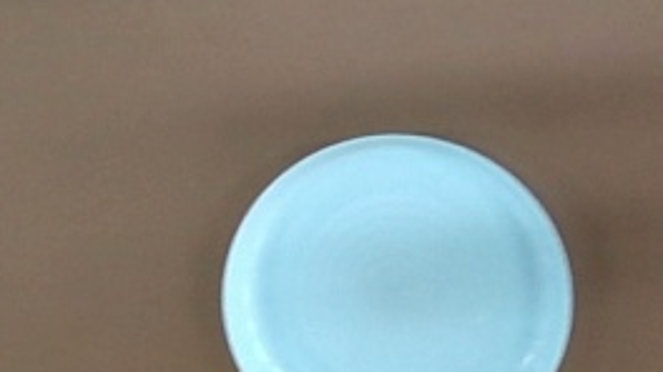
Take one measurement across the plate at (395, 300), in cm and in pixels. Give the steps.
Physical size ≈ 18.9 cm
Edges: (222, 299), (571, 299)
Size in pixels = 571 - 222 = 349 px
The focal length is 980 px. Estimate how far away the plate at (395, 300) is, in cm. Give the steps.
Distance = focal length × physical size / size in pixels = 980 × 18.9 / 349 = 53.1 cm
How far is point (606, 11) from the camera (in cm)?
50.2
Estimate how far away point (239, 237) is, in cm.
52.3
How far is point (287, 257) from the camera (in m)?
0.529
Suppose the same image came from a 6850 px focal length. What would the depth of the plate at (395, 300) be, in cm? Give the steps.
Distance = focal length × physical size / size in pixels = 6850 × 18.9 / 349 = 371.0 cm
